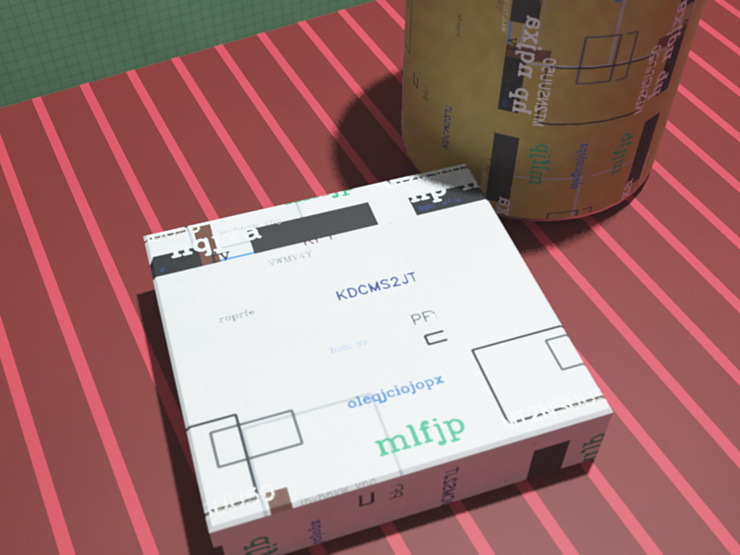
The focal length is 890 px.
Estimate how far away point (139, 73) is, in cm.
28.6
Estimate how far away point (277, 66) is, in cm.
28.9
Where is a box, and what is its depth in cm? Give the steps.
Location: (364, 361)
Endpoints: (181, 402), (556, 317)
Apparent size = √((556 - 181)² + (402 - 317)²) = 385 px
Physical size ≈ 8.3 cm
Depth = focal length · physical size / apparent size = 890 · 8.3 / 385 = 19.2 cm
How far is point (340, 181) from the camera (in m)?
0.253
